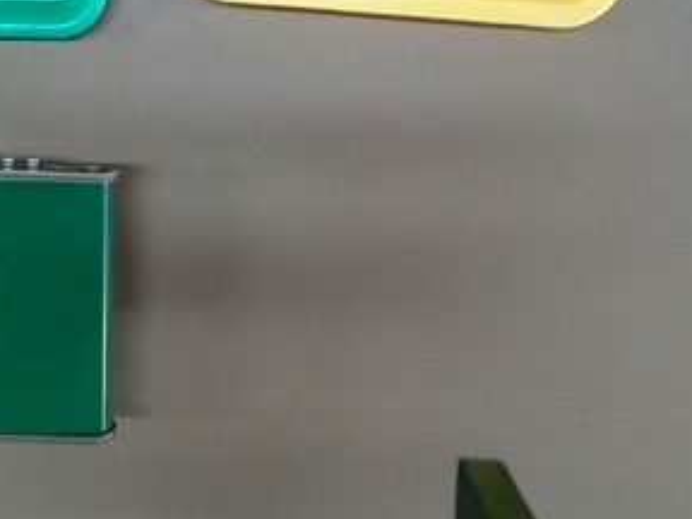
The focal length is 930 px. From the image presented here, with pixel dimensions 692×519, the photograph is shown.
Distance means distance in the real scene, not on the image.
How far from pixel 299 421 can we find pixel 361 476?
58 millimetres

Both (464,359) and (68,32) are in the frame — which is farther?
(464,359)

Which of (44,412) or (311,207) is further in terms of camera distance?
(311,207)

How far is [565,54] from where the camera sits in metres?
0.57

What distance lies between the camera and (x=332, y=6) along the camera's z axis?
528 mm

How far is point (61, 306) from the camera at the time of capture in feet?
1.70

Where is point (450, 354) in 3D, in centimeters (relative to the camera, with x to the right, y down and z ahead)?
(6.5, 5.9, 62.2)

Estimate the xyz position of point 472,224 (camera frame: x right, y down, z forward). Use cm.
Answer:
(7.8, -2.3, 59.7)

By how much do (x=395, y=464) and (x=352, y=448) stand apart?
1.24 inches

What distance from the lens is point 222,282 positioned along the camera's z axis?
1.940 ft

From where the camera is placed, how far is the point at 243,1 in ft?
1.71

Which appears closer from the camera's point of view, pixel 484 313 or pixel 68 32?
pixel 68 32

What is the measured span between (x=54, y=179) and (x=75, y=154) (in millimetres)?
67

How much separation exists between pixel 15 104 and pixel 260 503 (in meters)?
0.31

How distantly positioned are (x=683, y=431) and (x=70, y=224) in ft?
1.39

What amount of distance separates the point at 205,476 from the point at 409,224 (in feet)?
0.71

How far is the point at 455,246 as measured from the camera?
600 millimetres

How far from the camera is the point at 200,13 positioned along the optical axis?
53.9cm

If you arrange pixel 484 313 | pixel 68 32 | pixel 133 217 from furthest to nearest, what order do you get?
pixel 484 313 → pixel 133 217 → pixel 68 32

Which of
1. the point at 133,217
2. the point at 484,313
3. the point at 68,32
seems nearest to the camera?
the point at 68,32

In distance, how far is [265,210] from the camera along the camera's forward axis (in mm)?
580

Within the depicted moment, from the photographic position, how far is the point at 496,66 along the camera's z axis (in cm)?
56.8

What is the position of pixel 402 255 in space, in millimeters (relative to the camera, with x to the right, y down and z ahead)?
(34, -4, 599)
